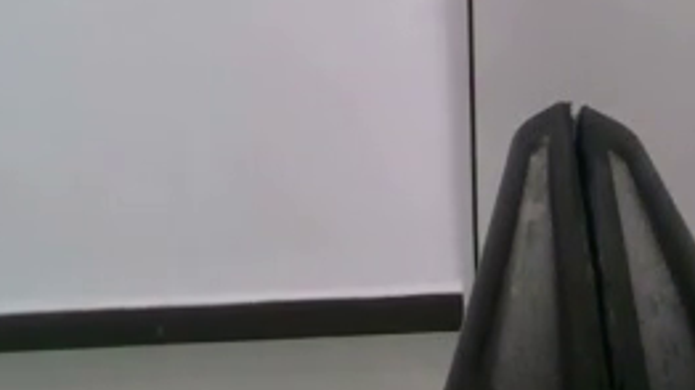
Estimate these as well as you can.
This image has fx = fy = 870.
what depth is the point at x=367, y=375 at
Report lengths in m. about 0.996 metres
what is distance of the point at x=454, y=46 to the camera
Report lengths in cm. about 45.2 centimetres
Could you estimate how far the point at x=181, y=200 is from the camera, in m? about 0.913 metres
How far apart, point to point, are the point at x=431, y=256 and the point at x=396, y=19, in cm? about 30.3 centimetres
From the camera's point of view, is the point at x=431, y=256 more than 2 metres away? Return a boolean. false
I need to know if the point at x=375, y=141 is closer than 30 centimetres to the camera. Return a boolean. false
